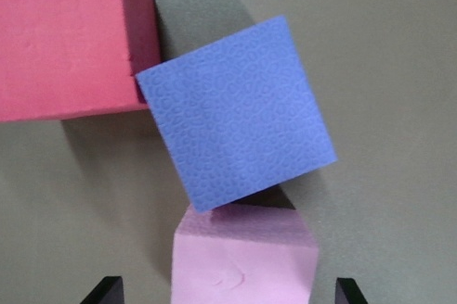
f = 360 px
- With x increasing to the right across the image, is the x-coordinate of the red block at (x=49, y=24) less than that of the pink block at (x=241, y=298)?
- yes
- Pulling the red block at (x=49, y=24) toward the side edge of the photo it's farthest from: right or left?
- right
